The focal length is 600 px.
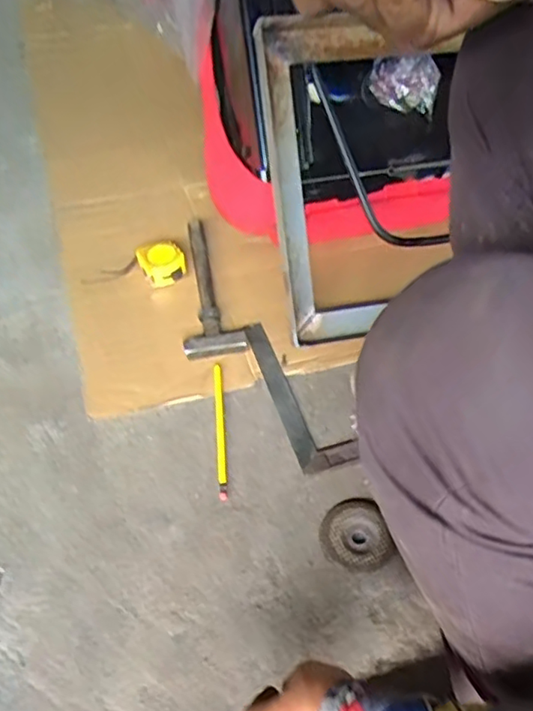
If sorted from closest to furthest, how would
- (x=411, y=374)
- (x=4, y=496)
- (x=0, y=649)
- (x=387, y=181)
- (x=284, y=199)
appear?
(x=411, y=374), (x=0, y=649), (x=4, y=496), (x=284, y=199), (x=387, y=181)

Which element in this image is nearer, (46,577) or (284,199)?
(46,577)

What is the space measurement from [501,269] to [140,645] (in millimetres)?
510

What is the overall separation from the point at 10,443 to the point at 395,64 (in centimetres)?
67.7

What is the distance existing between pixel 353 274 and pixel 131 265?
0.335m

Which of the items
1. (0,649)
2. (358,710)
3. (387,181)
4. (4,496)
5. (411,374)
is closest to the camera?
(411,374)

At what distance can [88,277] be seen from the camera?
915mm

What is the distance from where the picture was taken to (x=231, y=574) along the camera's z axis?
0.618 meters

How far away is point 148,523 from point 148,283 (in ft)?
1.190

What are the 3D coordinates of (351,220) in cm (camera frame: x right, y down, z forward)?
(12.5, -19.3, 91.7)

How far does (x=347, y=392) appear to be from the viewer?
0.760 meters

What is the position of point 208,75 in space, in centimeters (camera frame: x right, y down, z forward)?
(-8.0, -38.6, 90.5)

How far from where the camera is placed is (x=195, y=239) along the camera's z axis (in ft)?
3.058

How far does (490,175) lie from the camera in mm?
425

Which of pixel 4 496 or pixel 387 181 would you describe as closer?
pixel 4 496

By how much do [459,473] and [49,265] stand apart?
876 mm

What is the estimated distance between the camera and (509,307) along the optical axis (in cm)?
23.9

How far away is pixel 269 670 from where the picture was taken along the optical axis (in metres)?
0.555

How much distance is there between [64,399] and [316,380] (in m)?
0.329

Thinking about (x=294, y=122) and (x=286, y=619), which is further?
(x=294, y=122)

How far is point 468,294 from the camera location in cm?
24.7

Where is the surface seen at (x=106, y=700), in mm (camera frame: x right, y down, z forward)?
(-155, 331, 539)

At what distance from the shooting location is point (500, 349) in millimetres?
232
